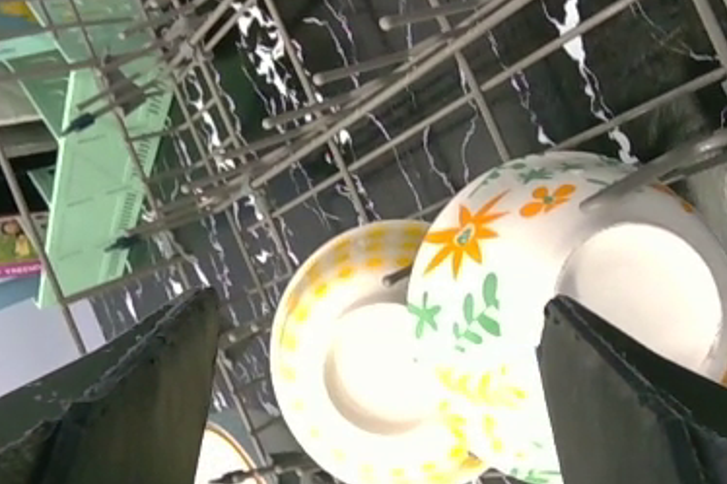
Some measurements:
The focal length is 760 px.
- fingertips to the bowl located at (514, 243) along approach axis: 6.4 centimetres
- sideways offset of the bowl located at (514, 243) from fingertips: 4.4 centimetres to the right
